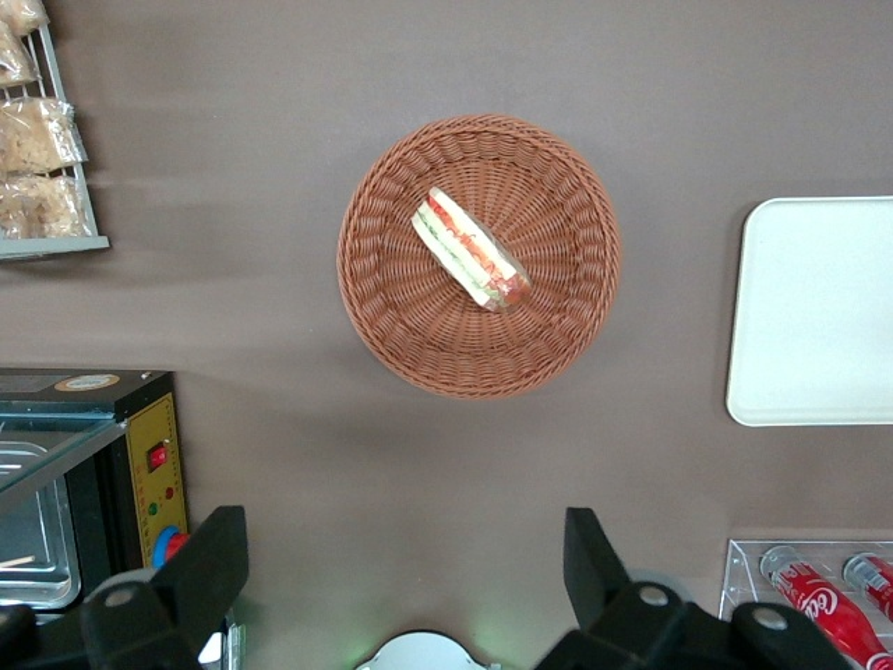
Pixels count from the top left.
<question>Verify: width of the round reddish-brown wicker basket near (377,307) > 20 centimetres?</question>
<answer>yes</answer>
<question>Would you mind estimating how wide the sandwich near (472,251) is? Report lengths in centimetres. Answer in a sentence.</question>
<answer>The sandwich near (472,251) has a width of 5.1 centimetres.</answer>
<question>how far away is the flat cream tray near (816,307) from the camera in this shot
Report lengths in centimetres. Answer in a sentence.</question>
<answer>The flat cream tray near (816,307) sits 61.8 centimetres from the camera.</answer>
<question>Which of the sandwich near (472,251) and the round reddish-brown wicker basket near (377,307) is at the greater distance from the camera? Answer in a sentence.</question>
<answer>Looking at the sandwich near (472,251) and the round reddish-brown wicker basket near (377,307), the one further back is the round reddish-brown wicker basket.</answer>
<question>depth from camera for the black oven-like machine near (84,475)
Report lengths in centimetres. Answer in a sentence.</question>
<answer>The camera sees the black oven-like machine near (84,475) at a depth of 53.6 centimetres.</answer>
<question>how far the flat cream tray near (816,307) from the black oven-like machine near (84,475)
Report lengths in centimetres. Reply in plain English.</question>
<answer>Straight-line distance, the flat cream tray near (816,307) to the black oven-like machine near (84,475): 80.9 centimetres.</answer>
